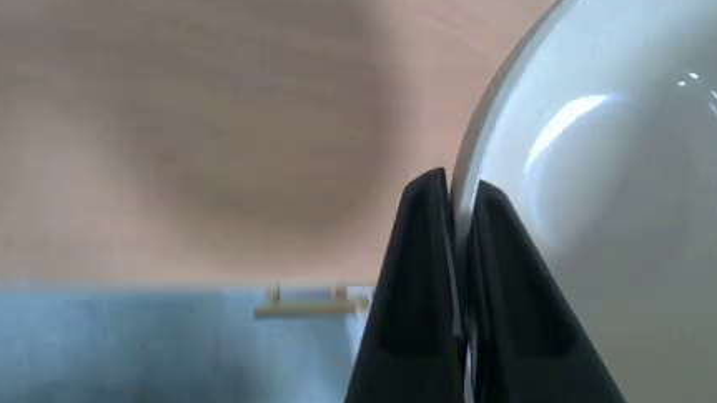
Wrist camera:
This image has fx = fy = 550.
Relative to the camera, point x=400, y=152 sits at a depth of 22.6 cm.
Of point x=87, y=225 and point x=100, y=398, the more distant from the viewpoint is point x=100, y=398.
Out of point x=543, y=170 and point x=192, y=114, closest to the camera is point x=543, y=170.
